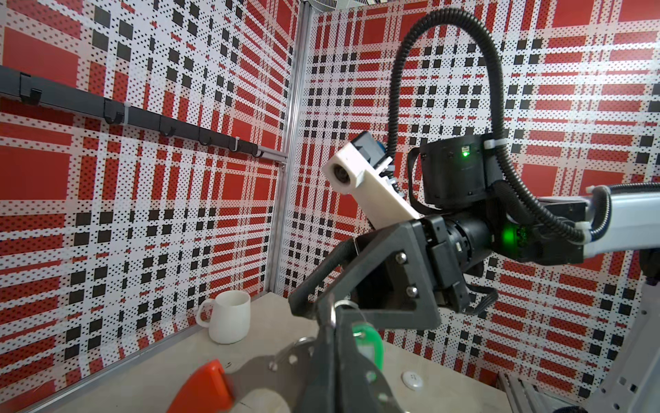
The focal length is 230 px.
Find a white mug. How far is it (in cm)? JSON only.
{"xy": [228, 326], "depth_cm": 54.4}
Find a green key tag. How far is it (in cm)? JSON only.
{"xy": [367, 337], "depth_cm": 14.0}
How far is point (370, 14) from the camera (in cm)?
71.9
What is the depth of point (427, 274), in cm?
15.7
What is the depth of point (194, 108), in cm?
52.4
